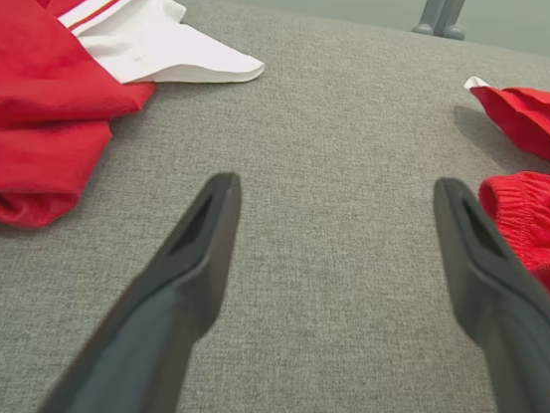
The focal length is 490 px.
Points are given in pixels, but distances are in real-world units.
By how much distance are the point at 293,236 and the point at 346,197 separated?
41 mm

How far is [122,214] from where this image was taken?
23.9 cm

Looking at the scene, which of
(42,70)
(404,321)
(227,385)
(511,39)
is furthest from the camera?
(511,39)

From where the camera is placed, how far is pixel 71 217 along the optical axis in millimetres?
234

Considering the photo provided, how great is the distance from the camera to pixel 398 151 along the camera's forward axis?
0.969 feet

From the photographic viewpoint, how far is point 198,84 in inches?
12.33

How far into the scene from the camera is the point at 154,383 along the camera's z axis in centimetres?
7.2

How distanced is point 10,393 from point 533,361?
0.18m

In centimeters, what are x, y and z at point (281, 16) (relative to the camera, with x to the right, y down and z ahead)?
(0.6, -16.8, 41.6)

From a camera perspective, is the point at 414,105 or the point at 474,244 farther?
the point at 414,105

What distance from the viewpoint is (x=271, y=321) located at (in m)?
0.21

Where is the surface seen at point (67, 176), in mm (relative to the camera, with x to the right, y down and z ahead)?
(-90, -14, 219)

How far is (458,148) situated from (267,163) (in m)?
0.13

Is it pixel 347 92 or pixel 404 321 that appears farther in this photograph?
pixel 347 92

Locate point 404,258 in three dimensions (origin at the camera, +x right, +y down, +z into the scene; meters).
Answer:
(0.066, 0.026, 0.243)

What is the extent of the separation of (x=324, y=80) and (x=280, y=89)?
37 millimetres

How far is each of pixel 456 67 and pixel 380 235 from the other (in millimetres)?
220

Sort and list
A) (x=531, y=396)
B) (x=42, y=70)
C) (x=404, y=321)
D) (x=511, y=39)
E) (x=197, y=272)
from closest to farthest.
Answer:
(x=531, y=396) → (x=197, y=272) → (x=404, y=321) → (x=42, y=70) → (x=511, y=39)

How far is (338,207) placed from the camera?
10.19 inches

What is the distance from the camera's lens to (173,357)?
0.252 feet

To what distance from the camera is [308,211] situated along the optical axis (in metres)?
0.26

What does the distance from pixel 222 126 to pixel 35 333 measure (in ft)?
0.48

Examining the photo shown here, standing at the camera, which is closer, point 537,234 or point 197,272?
point 197,272
